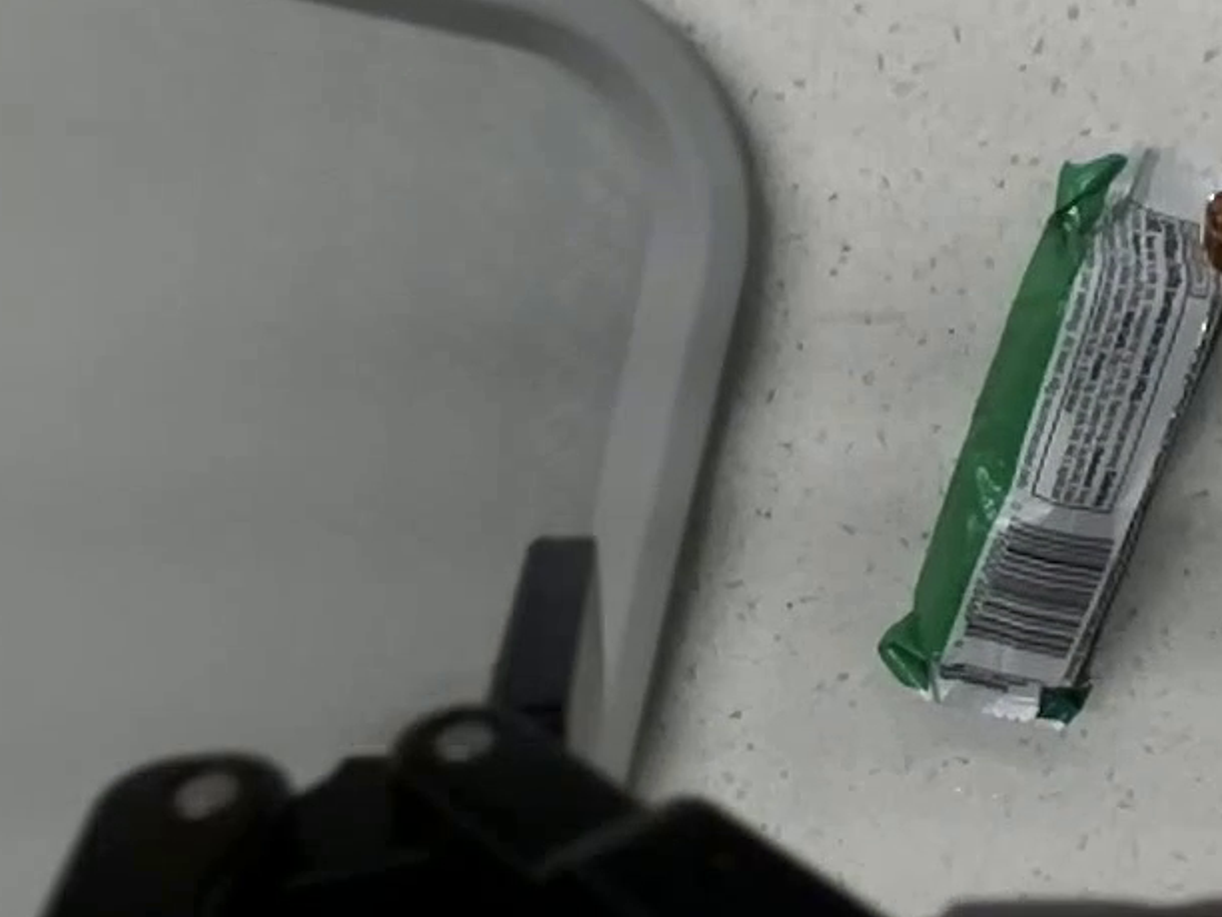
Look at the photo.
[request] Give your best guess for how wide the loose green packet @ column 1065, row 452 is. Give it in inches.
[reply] 1.6 in
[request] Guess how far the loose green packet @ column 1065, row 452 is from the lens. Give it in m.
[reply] 0.309 m
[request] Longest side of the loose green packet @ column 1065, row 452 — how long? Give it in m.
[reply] 0.132 m
